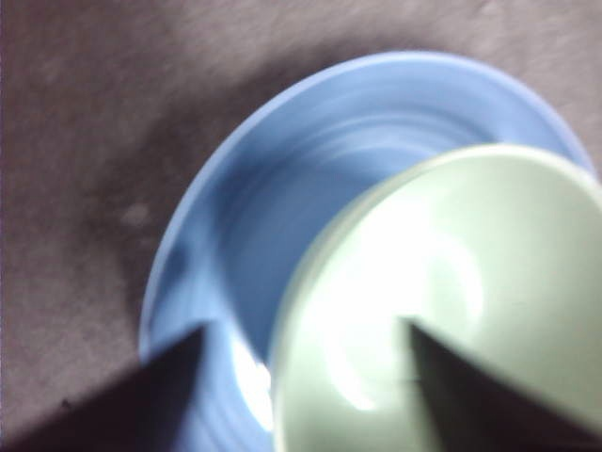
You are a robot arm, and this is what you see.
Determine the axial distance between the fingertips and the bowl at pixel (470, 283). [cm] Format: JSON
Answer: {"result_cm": 5.4}
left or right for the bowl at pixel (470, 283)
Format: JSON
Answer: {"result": "right"}
